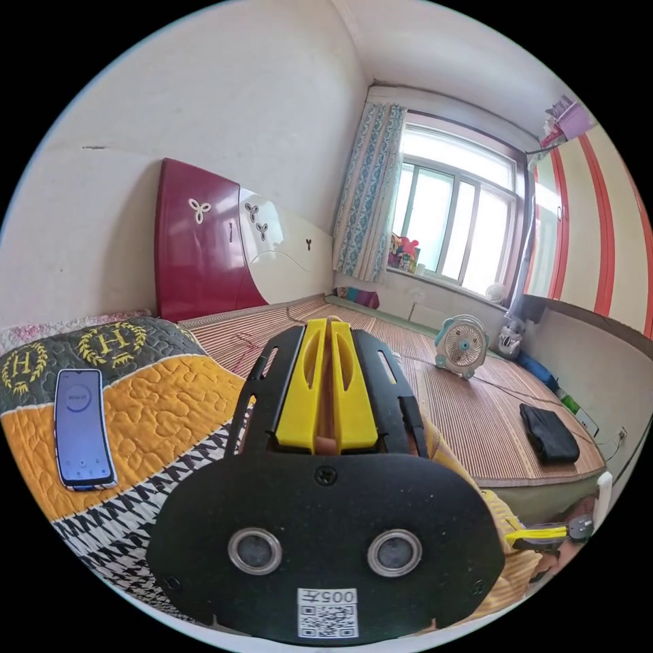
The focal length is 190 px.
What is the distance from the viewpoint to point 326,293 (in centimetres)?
227.7

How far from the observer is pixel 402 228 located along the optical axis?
2.329 m

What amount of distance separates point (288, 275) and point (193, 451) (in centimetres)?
128.0

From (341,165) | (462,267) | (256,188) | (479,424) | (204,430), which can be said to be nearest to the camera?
(204,430)

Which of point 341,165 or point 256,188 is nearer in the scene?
point 256,188

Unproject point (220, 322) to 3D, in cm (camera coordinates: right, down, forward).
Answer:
(-52.0, -3.8, 82.8)

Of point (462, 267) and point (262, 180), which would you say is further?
point (462, 267)

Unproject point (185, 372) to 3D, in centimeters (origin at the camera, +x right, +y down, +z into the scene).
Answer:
(-32.0, 9.3, 34.7)

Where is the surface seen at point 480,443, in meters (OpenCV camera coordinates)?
(0.585, 0.441, 0.524)

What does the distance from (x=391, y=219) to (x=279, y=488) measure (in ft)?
8.385

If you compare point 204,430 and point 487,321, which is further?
point 487,321

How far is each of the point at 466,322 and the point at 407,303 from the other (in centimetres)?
124.4

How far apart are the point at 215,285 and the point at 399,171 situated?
2561 mm

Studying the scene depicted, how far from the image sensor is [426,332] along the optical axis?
1964 mm

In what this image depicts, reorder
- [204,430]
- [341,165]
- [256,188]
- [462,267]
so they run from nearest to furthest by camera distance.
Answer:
[204,430]
[256,188]
[341,165]
[462,267]

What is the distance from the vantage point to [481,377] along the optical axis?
43.03 inches

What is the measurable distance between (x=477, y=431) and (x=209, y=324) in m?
1.254

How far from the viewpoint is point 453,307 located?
2.087 metres

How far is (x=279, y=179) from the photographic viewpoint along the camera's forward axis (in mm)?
1046

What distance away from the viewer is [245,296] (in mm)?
967

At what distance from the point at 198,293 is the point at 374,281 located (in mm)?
1954

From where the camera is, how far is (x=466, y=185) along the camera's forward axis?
186.0 centimetres

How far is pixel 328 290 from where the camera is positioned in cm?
231.6
